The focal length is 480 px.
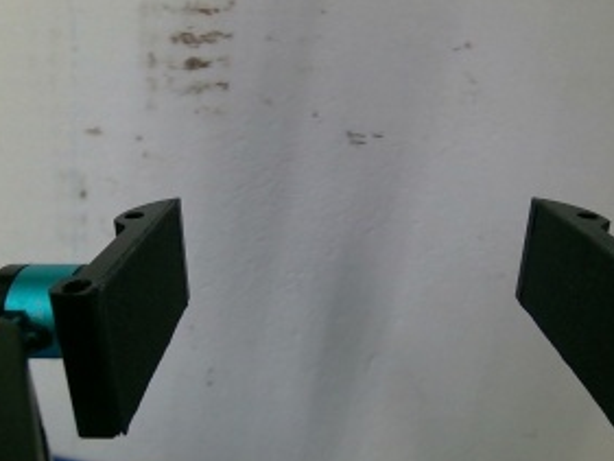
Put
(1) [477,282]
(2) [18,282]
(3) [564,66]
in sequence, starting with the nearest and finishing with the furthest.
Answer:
(2) [18,282]
(3) [564,66]
(1) [477,282]

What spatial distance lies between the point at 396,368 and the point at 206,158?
0.14m

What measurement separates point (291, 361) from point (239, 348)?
0.090ft

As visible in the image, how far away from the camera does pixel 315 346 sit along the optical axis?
0.24 m

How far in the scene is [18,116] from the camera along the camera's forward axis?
0.766 ft

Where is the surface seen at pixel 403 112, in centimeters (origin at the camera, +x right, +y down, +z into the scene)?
(4.2, -5.2, 20.8)

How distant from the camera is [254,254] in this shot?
0.23 metres

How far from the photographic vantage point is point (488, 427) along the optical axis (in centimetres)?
23.2

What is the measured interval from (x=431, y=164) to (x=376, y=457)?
0.15m

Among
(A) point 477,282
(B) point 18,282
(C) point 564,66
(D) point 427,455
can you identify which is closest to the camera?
(B) point 18,282

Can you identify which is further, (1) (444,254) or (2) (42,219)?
(2) (42,219)

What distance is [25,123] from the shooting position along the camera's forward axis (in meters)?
0.23

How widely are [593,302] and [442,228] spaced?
134 millimetres

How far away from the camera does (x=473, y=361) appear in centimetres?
22.6

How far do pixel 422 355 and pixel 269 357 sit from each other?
0.07 m

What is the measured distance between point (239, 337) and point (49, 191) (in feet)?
0.40

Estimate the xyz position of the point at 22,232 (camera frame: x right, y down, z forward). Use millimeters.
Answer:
(-147, 1, 246)

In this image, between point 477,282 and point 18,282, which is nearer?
point 18,282

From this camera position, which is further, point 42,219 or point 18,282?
point 42,219

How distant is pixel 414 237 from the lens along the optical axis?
21.8 centimetres

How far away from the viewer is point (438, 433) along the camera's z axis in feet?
0.78

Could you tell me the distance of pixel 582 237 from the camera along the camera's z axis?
8.5 cm

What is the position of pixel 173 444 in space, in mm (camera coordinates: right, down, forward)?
(-72, 116, 259)
